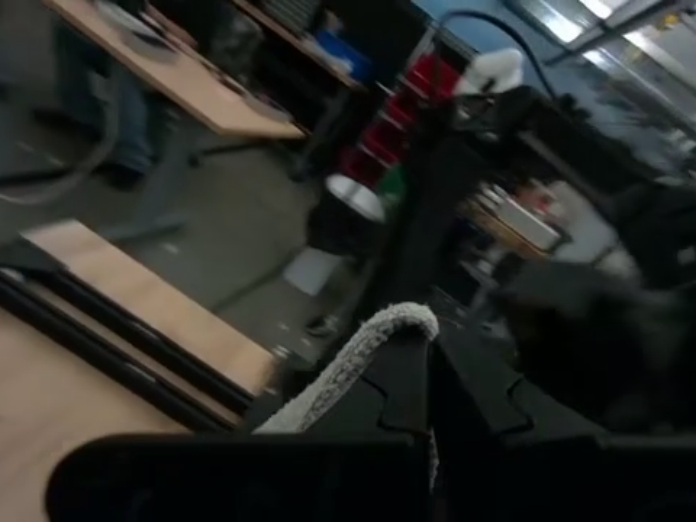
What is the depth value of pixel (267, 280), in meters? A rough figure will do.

2.73 meters

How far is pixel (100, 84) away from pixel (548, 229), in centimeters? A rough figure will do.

249 centimeters

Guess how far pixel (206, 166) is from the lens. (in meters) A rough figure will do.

3.57 meters

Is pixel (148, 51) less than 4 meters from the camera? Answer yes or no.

yes

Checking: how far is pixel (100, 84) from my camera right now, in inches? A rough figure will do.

106 inches

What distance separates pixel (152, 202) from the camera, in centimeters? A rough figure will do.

233 centimeters

